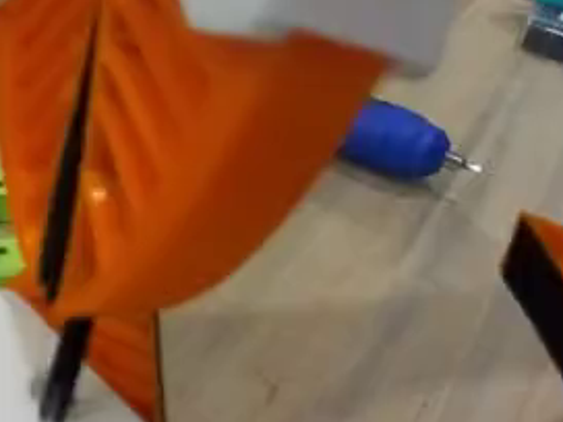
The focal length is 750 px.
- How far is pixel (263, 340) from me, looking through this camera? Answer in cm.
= 39.3
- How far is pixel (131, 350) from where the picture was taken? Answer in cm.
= 13.6
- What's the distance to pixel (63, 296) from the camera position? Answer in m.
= 0.134
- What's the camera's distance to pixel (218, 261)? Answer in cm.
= 12.9
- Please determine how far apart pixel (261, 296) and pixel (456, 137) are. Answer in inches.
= 10.6
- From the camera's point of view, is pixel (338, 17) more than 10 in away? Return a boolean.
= false
